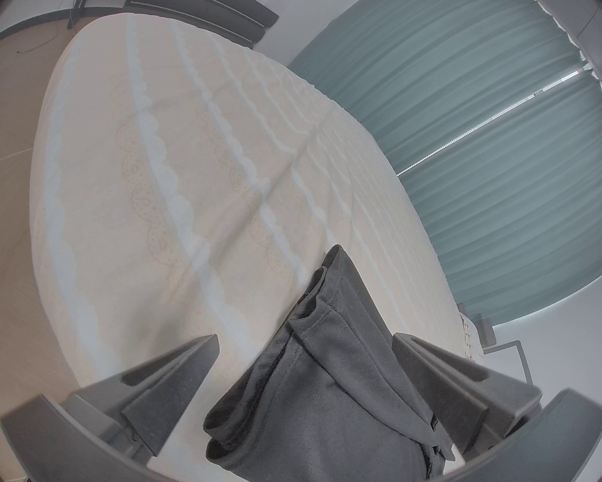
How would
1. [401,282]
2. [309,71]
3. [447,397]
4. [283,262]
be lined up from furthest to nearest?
[309,71], [401,282], [283,262], [447,397]

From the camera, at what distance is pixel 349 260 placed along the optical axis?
0.19 m

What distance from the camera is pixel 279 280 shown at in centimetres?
14.3

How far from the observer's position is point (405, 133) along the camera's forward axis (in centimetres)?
129.8

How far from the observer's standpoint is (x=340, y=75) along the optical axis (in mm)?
1387

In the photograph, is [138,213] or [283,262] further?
[283,262]

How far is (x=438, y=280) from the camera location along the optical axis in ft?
2.60

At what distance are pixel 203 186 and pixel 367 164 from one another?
56.6 cm

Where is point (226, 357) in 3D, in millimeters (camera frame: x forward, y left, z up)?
(94, 43, -67)

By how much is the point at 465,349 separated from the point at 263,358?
1461mm

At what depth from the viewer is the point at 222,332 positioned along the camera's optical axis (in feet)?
0.33

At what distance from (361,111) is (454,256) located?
1.49 m

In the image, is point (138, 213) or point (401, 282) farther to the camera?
point (401, 282)

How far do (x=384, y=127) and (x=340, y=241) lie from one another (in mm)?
1619

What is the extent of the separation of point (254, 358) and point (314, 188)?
0.20 metres

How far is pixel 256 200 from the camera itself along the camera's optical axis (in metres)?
0.16

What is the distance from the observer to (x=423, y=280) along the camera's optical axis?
51.5 cm

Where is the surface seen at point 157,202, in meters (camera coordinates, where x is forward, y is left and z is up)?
(0.100, 0.089, 0.025)

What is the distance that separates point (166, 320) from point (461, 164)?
5.858ft

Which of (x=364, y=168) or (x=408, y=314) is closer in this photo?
(x=408, y=314)

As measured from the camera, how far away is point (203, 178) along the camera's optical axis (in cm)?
13.0

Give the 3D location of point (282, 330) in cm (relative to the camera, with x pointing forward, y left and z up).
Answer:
(11.8, 1.2, -5.9)

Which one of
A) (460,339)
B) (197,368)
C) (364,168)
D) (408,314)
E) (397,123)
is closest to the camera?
(197,368)
